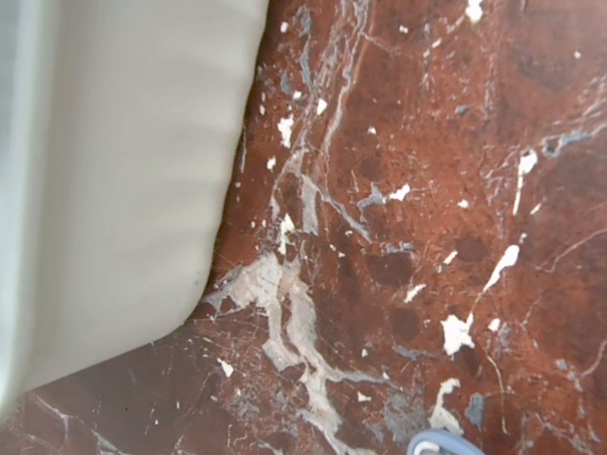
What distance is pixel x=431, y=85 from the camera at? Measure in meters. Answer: 0.108 meters.
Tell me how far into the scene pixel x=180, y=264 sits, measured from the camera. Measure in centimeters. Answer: 14.3 centimeters.
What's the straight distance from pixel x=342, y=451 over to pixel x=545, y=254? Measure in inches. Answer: 3.5 inches.
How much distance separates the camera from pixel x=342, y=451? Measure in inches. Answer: 5.1 inches.
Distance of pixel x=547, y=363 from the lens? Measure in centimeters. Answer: 8.9 centimeters.
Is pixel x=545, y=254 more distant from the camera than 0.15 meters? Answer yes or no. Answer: No.
